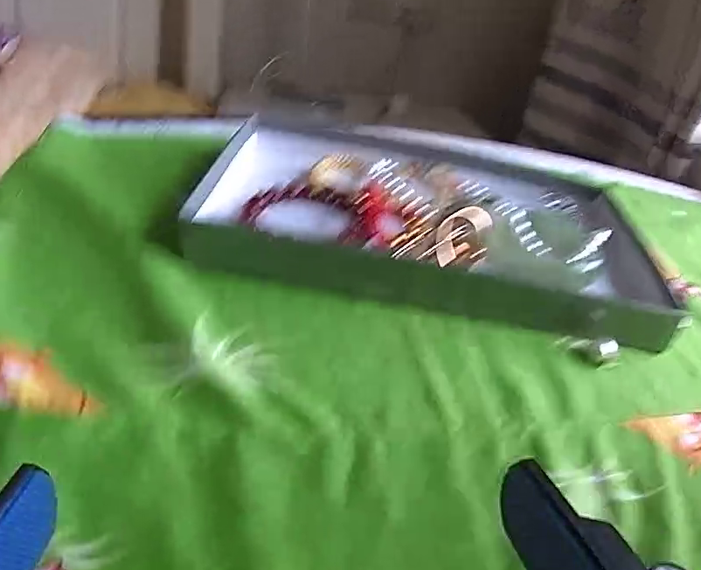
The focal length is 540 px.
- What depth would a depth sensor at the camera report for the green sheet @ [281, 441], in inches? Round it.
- 8 inches
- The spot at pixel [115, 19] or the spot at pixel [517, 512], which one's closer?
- the spot at pixel [517, 512]
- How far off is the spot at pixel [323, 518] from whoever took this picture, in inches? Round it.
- 7 inches
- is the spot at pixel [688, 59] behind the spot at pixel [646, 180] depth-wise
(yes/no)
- yes
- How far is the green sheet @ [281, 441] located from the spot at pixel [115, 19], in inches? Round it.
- 40 inches
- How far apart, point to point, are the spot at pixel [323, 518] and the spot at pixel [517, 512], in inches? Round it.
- 4 inches
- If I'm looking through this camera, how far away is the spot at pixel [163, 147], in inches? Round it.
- 16 inches
